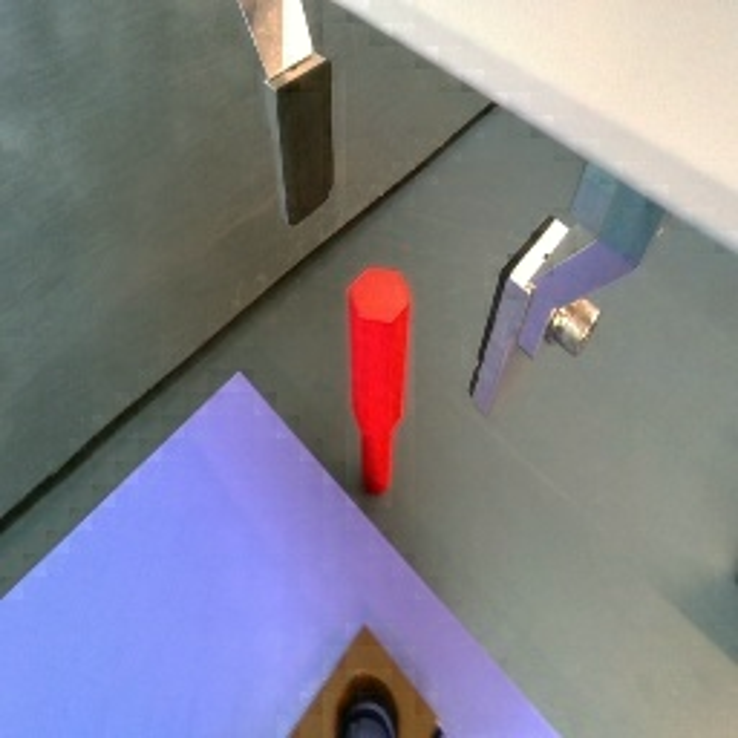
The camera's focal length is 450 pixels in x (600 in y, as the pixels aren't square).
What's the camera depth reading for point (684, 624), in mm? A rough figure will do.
201

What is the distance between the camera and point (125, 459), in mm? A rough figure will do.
248

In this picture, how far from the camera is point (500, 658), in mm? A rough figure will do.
196

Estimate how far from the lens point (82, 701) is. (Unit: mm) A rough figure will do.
141

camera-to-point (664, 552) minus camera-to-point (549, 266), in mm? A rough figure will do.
109

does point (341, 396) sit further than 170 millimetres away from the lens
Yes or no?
Yes

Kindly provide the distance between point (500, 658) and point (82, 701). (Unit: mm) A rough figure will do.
159

